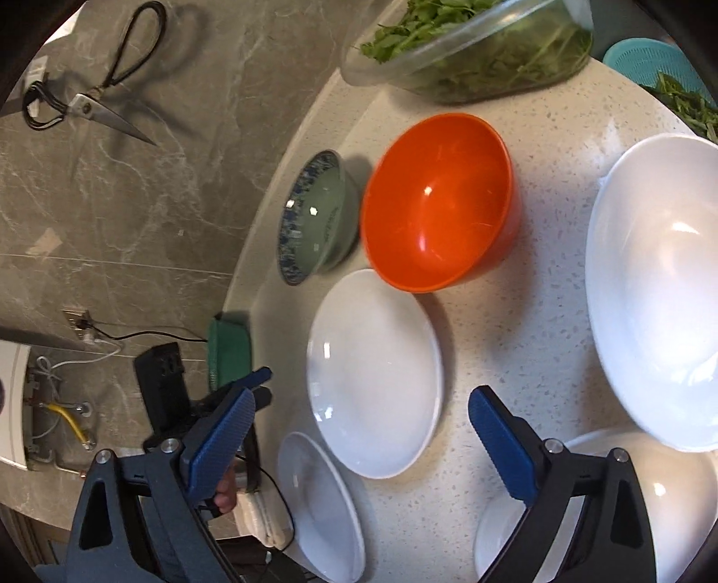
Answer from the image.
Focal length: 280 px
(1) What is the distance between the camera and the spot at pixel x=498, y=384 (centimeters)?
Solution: around 14.5 cm
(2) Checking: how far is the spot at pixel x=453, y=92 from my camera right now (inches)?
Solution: around 6.0 in
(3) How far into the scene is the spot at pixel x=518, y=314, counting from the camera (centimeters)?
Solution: around 14.0 cm
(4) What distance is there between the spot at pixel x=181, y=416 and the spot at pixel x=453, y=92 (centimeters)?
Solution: around 38.9 cm
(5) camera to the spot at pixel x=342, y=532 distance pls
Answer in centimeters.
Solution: around 23.4 cm
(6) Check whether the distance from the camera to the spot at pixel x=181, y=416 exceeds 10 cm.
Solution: yes
